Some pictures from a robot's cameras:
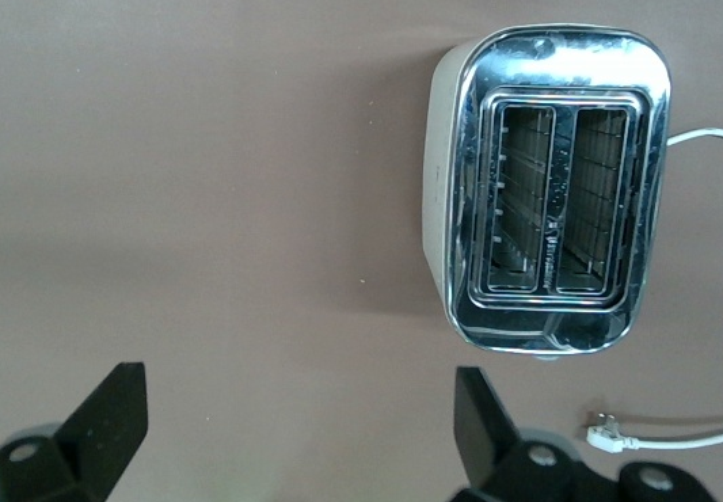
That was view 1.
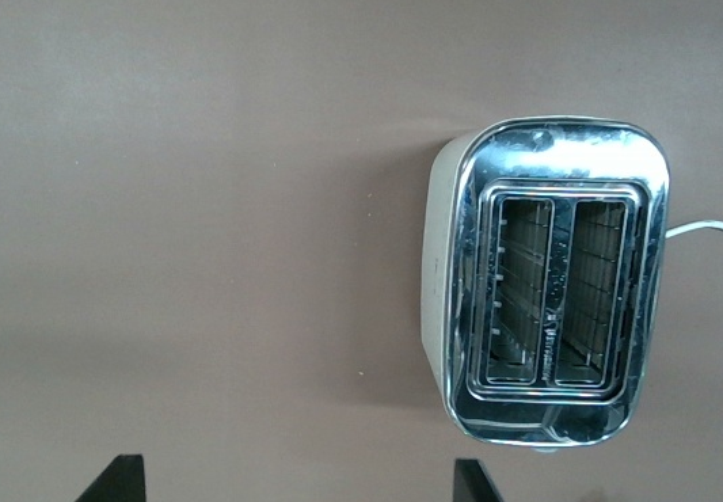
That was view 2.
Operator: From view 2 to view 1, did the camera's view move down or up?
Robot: Down.
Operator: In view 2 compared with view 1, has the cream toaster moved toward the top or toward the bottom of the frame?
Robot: Toward the bottom.
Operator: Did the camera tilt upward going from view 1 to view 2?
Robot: Yes.
